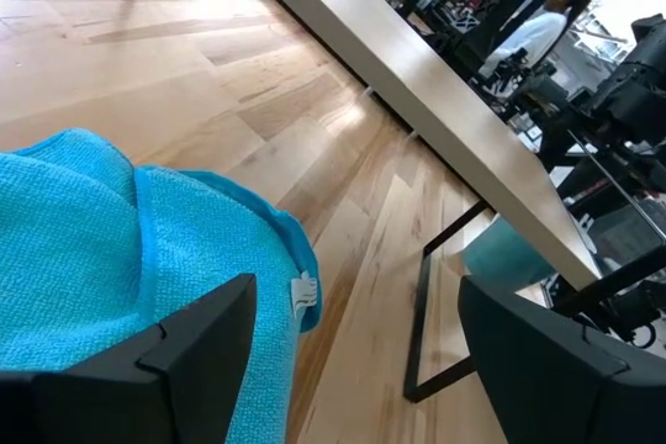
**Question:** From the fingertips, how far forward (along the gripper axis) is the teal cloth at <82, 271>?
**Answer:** 5.8 cm.

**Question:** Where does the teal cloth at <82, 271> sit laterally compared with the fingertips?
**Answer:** 11.8 cm left.

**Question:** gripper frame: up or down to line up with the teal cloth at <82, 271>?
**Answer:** Down.

